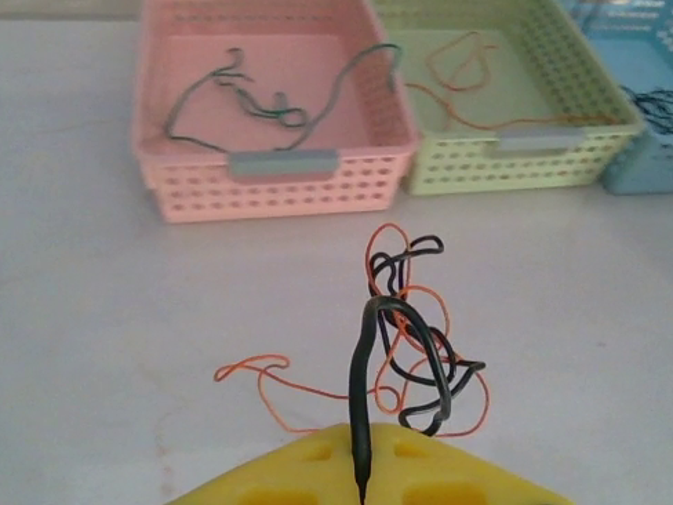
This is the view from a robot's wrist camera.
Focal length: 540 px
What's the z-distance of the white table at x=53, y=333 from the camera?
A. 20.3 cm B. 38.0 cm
B
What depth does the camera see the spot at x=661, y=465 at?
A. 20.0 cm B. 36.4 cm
B
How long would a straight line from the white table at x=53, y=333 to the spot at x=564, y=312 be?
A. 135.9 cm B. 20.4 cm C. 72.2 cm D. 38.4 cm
D
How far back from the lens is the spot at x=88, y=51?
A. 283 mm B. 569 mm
B
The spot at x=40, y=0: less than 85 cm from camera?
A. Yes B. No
A
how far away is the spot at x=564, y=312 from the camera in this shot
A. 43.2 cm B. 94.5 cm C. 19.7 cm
A
